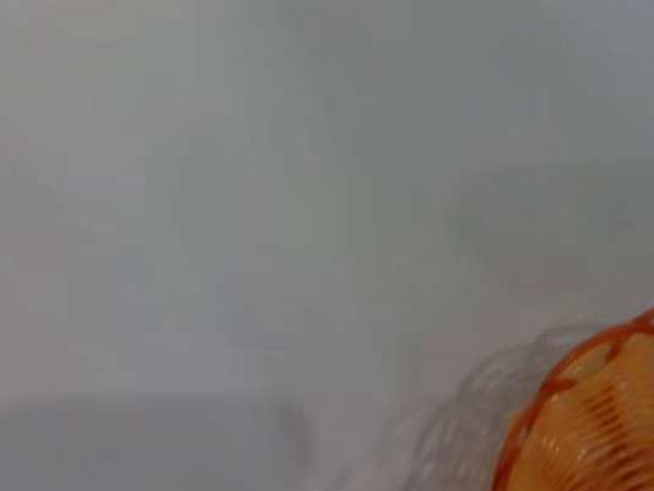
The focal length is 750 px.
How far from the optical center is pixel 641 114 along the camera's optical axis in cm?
31.8

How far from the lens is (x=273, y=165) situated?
281 mm

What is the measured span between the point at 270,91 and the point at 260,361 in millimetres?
112

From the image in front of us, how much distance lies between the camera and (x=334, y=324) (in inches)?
10.09

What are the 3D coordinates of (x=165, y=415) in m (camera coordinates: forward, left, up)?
(0.238, 0.052, -0.054)

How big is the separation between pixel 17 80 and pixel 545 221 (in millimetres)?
208

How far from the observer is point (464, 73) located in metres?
0.315

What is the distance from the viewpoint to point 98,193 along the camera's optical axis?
26.6 centimetres

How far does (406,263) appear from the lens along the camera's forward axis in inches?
10.61

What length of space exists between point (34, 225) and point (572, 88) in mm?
221

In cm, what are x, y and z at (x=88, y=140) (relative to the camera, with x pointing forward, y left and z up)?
(27.5, 8.9, 3.9)

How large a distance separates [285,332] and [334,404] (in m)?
0.029

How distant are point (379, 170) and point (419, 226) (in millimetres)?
28

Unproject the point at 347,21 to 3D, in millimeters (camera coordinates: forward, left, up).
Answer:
(320, -9, 96)

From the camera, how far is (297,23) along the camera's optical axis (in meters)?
0.316

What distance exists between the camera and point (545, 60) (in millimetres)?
325

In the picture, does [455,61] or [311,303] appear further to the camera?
[455,61]

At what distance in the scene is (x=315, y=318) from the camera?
0.841 ft

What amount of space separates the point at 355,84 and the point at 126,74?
0.091 metres
